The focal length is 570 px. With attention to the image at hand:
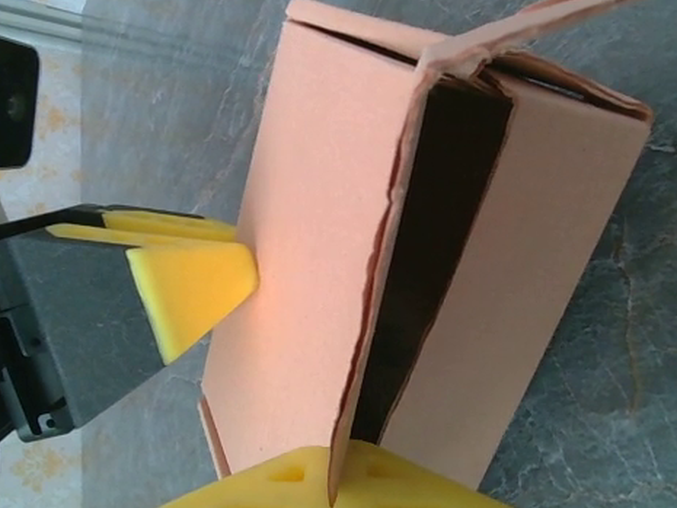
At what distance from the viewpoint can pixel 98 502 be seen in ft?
1.793

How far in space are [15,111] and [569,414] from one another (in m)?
0.196

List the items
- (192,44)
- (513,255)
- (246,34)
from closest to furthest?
(513,255), (246,34), (192,44)

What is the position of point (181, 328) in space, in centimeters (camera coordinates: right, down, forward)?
(-4.5, 2.1, 16.4)

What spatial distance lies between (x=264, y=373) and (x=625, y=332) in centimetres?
9.5

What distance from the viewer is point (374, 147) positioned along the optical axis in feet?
0.361

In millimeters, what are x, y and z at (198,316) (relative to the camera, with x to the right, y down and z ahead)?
(-41, 18, 166)

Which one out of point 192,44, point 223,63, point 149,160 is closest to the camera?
point 223,63

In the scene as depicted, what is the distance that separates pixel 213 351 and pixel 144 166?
0.261 metres

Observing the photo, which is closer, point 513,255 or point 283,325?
point 513,255

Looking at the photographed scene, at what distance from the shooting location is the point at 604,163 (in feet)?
0.341

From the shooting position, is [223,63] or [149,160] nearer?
[223,63]

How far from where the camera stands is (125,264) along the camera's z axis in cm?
15.8

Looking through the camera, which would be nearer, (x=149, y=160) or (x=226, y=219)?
(x=226, y=219)

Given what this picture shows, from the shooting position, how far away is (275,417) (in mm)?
153

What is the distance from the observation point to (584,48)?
135 millimetres

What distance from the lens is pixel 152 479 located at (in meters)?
0.403

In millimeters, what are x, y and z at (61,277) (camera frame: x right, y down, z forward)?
(-78, 7, 159)

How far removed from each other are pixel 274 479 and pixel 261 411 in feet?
0.297

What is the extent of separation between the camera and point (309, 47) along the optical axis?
147 millimetres

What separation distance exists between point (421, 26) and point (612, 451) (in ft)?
0.439

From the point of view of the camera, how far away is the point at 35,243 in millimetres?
157
